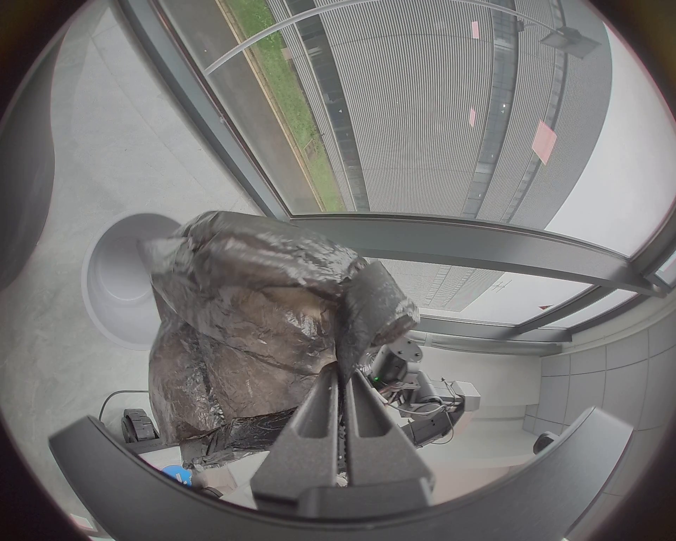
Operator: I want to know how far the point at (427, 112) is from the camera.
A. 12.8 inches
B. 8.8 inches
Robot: A
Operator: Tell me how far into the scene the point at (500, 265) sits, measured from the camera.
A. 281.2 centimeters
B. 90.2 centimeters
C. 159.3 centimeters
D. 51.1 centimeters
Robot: D
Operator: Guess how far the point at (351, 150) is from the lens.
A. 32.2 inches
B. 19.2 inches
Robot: B
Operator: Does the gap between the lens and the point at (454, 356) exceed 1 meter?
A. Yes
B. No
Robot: A
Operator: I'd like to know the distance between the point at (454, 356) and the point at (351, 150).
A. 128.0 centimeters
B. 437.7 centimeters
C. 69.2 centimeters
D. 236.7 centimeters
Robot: D
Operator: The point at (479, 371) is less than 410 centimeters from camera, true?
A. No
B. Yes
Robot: B
